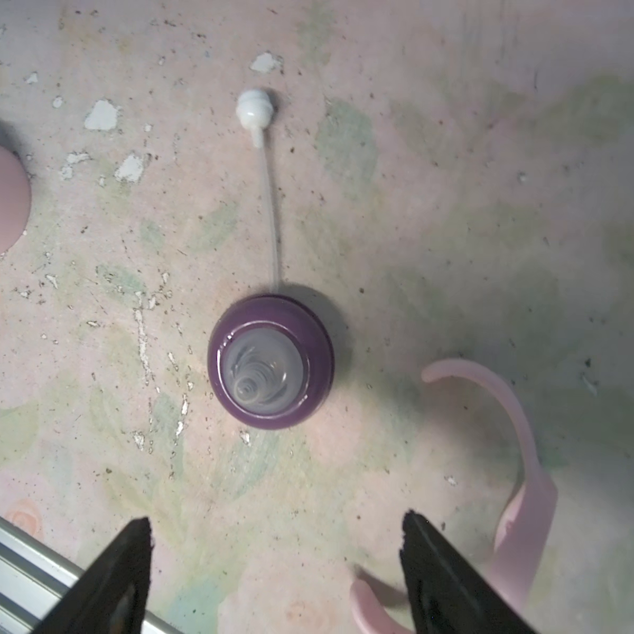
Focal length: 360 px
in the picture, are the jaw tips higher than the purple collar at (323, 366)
no
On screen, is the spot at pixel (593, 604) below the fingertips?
yes
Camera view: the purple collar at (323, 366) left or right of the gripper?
right
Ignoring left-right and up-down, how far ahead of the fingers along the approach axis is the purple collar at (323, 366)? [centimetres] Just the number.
8.8
